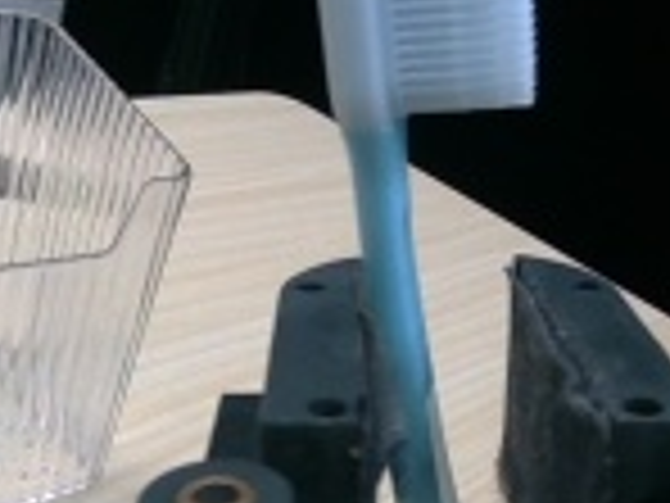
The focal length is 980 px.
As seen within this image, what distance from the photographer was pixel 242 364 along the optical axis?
36.6 cm

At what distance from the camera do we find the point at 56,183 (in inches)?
11.57

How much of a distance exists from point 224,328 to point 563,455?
307 millimetres

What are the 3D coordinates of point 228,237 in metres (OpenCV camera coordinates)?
(-0.048, -0.006, 0.450)

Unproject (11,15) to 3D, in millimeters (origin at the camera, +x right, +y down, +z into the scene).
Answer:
(-95, -70, 293)

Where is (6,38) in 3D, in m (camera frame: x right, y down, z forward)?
(-0.098, -0.063, 0.295)

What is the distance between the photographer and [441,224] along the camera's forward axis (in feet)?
1.735

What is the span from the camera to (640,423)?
2.87 inches

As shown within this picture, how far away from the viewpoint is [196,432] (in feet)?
1.064

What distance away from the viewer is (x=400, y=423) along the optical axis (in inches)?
3.47

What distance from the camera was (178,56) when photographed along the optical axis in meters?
1.368

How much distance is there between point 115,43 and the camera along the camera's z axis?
1.387 m

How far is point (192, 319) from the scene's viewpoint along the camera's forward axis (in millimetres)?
383

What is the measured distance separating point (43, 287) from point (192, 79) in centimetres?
114.8

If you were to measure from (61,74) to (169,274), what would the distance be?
0.136m
